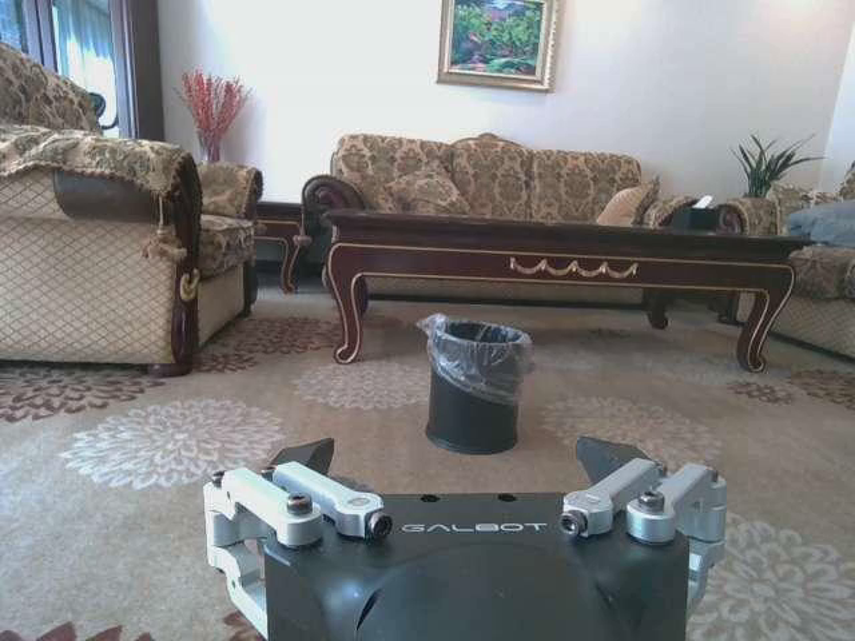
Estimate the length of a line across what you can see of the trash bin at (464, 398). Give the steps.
Actual span: about 33.0 cm
Opposite edges: (455, 450), (478, 322)
Span in pixels = sqrt((478 - 455)^2 + (450 - 322)^2) = 130 px
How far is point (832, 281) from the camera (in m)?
2.163
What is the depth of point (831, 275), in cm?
216.6
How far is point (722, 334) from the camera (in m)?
2.615
